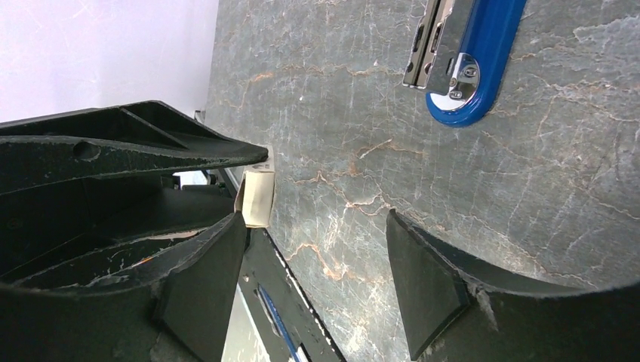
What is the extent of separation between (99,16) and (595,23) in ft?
2.24

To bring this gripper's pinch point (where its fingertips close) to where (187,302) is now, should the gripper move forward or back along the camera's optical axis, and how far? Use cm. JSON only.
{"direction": "back", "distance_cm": 6.5}

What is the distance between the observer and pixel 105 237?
6.21 inches

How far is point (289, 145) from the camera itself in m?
0.33

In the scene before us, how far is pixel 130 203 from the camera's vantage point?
0.621 ft

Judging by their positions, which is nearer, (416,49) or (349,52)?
(416,49)

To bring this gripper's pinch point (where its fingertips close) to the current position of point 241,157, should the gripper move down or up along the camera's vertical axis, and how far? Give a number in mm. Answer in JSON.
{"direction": "up", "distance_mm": 29}

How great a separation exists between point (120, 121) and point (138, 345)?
145mm

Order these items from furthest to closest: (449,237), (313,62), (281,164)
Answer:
(281,164)
(313,62)
(449,237)

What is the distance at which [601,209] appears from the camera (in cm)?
12.0

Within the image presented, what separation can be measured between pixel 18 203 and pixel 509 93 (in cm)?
22.1

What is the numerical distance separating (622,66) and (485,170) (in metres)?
0.06

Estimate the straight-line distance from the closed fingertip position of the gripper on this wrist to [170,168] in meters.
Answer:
0.07

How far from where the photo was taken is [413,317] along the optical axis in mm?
107

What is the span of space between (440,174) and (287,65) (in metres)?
0.22

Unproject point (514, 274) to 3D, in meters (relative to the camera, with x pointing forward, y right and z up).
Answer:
(0.079, 0.048, -0.023)

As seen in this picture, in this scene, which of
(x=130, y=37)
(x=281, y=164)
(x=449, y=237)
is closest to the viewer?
(x=449, y=237)

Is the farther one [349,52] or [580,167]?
[349,52]

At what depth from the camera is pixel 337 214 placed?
0.865ft

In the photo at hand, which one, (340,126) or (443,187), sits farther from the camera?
(340,126)

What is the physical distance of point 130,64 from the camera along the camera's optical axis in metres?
0.61

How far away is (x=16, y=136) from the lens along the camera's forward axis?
12.7 centimetres

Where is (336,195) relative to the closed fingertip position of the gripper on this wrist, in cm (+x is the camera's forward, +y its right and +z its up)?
(11.5, 1.6, 0.6)

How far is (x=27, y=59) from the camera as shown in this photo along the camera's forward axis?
536mm

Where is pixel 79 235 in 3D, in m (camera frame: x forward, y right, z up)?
(0.163, -0.120, -0.027)

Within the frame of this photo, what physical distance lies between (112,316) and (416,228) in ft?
0.32

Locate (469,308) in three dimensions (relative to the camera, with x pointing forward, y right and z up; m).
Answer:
(0.068, 0.032, -0.027)
